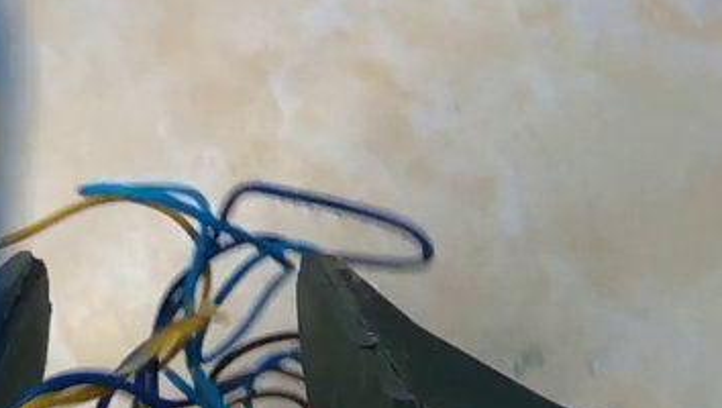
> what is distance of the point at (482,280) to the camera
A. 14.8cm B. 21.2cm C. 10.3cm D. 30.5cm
B
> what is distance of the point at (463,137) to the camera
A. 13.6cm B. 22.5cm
B
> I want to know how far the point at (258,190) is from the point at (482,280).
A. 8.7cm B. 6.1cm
B
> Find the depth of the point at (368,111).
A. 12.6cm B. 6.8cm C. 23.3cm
C
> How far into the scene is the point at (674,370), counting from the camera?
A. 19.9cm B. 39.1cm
A
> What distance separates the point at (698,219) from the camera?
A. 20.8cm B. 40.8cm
A
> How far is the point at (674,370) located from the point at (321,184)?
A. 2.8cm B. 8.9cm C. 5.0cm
B
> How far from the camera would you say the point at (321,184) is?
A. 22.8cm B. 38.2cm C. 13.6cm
A
